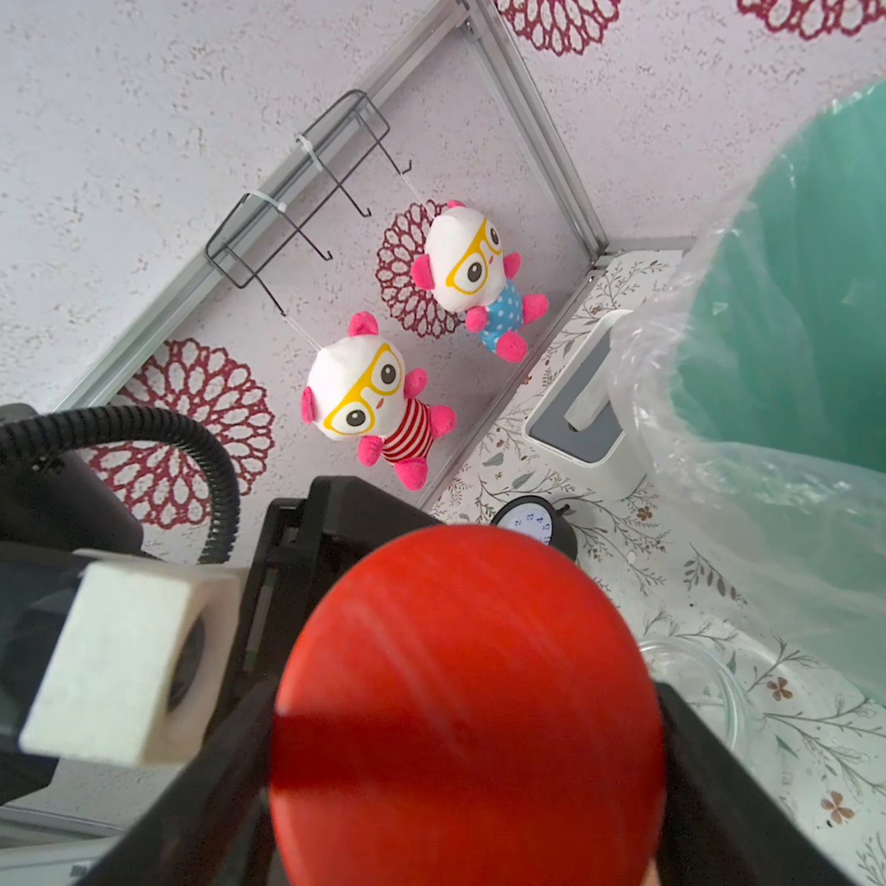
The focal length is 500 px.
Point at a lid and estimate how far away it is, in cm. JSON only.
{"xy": [467, 734], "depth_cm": 7.1}
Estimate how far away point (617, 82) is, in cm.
59.3
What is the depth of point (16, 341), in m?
0.476
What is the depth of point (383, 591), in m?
0.077
